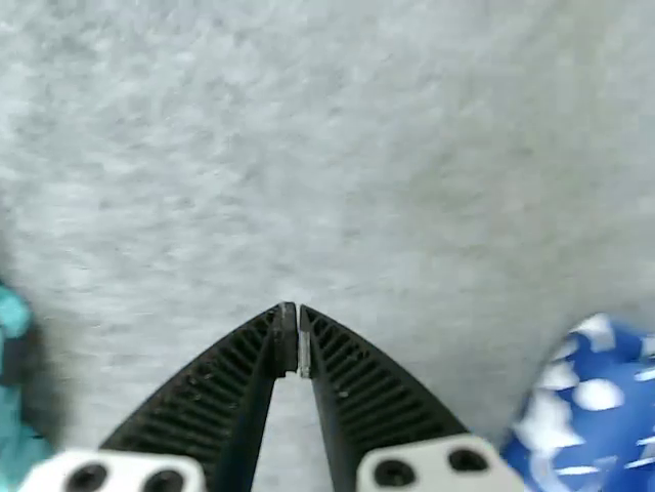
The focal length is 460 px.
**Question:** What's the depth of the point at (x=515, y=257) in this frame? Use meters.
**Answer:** 0.203

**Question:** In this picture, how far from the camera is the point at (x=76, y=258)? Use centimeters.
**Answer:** 19.0

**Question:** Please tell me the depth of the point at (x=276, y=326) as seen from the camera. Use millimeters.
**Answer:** 116

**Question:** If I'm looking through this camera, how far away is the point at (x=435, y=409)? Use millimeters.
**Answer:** 87

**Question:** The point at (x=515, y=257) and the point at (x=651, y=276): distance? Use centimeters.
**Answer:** 6.5

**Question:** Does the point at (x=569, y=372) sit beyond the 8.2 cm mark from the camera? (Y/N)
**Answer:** Y

